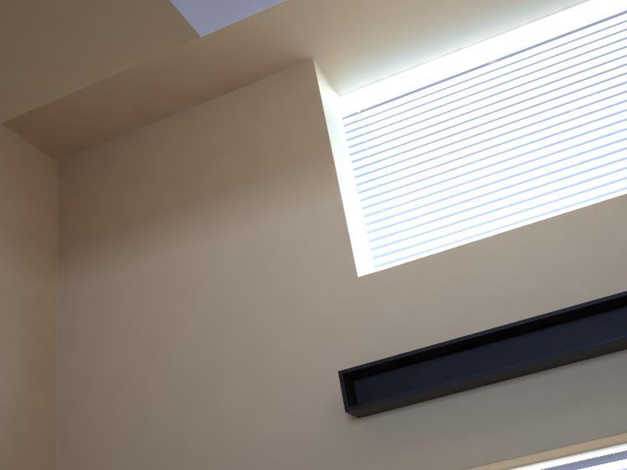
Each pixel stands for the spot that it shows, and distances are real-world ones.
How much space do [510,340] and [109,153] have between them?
3.16 meters

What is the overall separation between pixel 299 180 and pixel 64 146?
189cm

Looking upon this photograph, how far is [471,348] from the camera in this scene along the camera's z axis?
3720mm

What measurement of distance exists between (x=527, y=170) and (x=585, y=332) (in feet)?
3.94

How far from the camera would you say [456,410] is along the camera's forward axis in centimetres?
367

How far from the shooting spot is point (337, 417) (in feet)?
12.8

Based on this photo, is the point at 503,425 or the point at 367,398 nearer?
the point at 503,425

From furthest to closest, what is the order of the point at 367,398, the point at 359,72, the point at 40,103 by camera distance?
the point at 359,72, the point at 367,398, the point at 40,103

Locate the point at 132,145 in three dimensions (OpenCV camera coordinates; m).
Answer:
(-1.29, -0.64, 5.23)

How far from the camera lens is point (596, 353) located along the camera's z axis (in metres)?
3.44

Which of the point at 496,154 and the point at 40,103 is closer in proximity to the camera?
the point at 40,103

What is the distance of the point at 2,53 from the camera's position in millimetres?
2869

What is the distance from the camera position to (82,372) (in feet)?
15.2

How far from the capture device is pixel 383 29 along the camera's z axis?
15.5 ft

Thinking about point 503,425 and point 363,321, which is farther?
point 363,321

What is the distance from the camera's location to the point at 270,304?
431 cm

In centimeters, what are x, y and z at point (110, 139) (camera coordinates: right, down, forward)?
(-147, -69, 531)

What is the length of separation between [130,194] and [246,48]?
1.30 metres

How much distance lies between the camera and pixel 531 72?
15.1ft

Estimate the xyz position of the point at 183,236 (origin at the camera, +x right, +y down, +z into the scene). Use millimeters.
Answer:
(-840, 10, 4742)

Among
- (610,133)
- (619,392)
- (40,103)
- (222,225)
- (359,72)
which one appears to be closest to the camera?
(40,103)

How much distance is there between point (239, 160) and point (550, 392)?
7.94 ft

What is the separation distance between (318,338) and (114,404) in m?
1.37
